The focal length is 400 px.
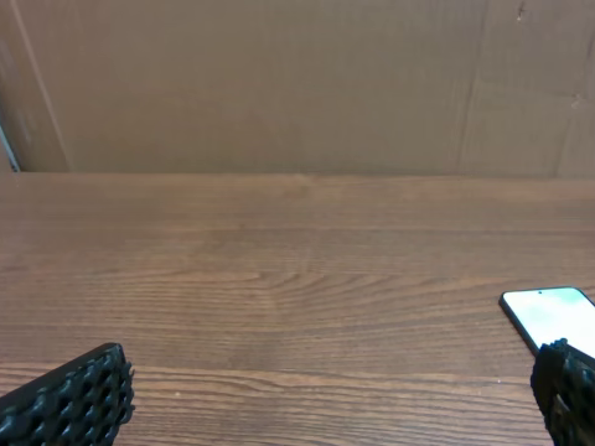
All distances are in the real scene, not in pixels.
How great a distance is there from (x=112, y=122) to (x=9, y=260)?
264 mm

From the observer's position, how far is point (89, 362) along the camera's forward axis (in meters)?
0.082

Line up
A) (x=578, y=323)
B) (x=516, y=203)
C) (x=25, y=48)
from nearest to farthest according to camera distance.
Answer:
(x=578, y=323), (x=516, y=203), (x=25, y=48)

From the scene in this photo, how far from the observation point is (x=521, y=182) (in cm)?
56.1

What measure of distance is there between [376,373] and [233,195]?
0.343 m

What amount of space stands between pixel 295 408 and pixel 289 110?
42.1 cm

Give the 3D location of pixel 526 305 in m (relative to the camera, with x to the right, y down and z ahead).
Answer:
(0.196, 0.071, 0.331)

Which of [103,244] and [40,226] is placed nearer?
[103,244]

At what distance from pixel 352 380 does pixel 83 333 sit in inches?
9.03

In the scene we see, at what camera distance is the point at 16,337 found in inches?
13.85

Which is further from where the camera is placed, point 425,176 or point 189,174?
point 189,174

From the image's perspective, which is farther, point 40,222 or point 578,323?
point 40,222

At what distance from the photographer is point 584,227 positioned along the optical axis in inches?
17.74

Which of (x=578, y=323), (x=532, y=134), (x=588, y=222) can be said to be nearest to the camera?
(x=578, y=323)

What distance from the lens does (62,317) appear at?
0.371 metres

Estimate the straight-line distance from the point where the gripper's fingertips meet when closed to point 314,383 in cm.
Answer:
21.4

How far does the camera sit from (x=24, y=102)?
0.638 metres

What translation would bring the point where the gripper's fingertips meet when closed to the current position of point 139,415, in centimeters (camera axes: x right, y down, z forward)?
(-11.3, 9.7, 18.5)

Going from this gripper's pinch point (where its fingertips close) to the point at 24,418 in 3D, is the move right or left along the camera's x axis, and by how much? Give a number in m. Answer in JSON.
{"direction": "left", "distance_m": 0.048}

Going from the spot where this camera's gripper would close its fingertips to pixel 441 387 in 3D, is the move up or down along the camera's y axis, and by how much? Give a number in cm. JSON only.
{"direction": "down", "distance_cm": 8.4}

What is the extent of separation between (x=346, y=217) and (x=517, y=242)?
19.8cm

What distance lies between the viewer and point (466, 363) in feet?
0.975

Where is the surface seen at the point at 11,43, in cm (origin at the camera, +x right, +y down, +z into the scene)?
(-40.4, -25.4, 59.5)

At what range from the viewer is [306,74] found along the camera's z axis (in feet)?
1.816

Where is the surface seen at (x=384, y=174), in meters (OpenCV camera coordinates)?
(0.134, -0.075, 0.609)

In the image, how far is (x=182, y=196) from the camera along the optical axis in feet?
1.887

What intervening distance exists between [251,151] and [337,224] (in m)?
0.214
